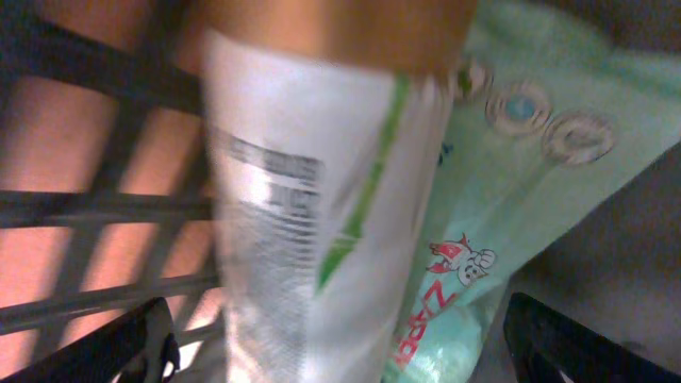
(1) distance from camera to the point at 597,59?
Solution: 88 mm
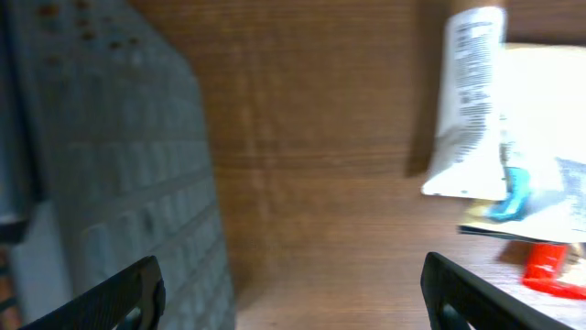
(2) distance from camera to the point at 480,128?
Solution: 287 mm
